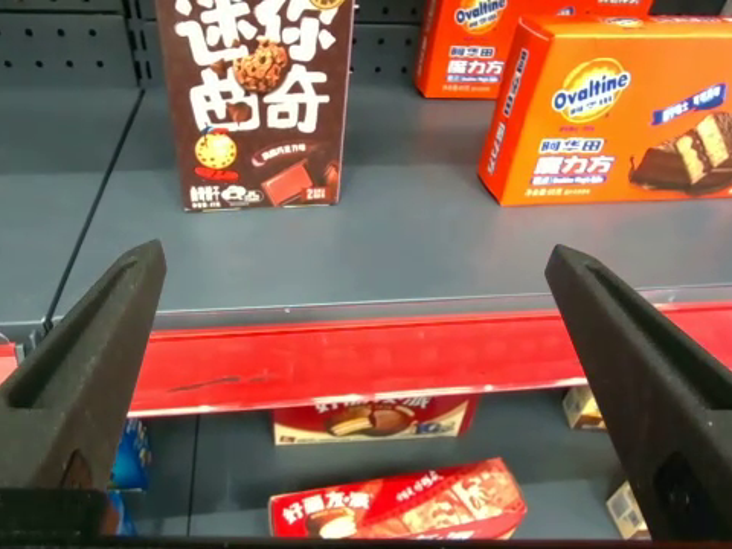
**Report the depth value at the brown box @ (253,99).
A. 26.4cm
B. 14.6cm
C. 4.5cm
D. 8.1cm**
A.

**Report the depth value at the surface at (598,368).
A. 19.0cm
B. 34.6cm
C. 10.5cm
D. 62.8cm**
C.

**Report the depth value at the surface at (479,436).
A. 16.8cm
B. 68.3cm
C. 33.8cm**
B.

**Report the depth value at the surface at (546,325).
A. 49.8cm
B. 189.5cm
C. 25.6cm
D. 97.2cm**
C.

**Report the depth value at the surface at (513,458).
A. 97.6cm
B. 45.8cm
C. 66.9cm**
C.

